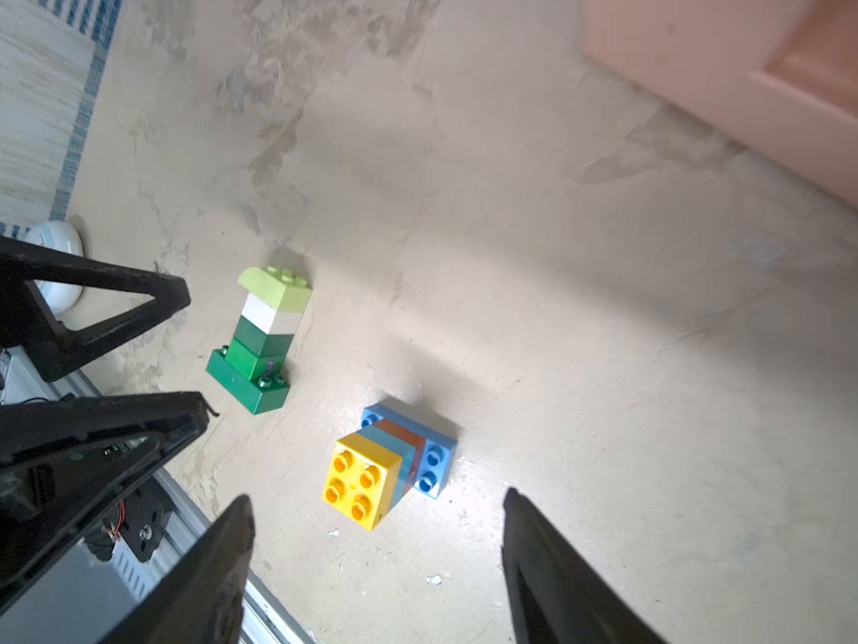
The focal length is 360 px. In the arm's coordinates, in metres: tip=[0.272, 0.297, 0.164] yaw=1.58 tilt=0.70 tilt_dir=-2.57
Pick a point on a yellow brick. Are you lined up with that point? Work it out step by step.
Yellow brick: at (365, 466)
Where the gripper would land, going straight down: (477, 431)
Error right in the picture ≈ -0.043 m
Error up in the picture ≈ -0.009 m
Picture right, in the arm's axes = (cos(yaw), sin(yaw)) = (cos(1.58), sin(1.58)) = (-0.009, 1.000)
Picture up, in the arm's axes = (-sin(yaw), cos(yaw)) = (-1.000, -0.009)
Move = error right × picture right + error up × picture up = -0.043 × (-0.009, 1.000) + (-0.009) × (-1.000, -0.009) = (0.009, -0.043) m
Target = tip + move = (0.272, 0.297) + (0.009, -0.043) = (0.281, 0.254) m
Length of the move = √(0.009² + (-0.043)²) = 0.044 m
Lined up (within 0.02 m)? 0.044 ≥ 0.02, so no
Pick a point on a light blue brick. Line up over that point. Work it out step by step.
Light blue brick: at (440, 446)
Where the gripper would land, going straight down: (477, 431)
Error right in the picture ≈ -0.020 m
Error up in the picture ≈ -0.008 m
Picture right, in the arm's axes = (cos(yaw), sin(yaw)) = (cos(1.58), sin(1.58)) = (-0.009, 1.000)
Picture up, in the arm's axes = (-sin(yaw), cos(yaw)) = (-1.000, -0.009)
Move = error right × picture right + error up × picture up = -0.020 × (-0.009, 1.000) + (-0.008) × (-1.000, -0.009) = (0.008, -0.020) m
Target = tip + move = (0.272, 0.297) + (0.008, -0.020) = (0.280, 0.277) m
Length of the move = √(0.008² + (-0.020)²) = 0.022 m
Lined up already (within 0.02 m)? 0.022 ≥ 0.02, so no
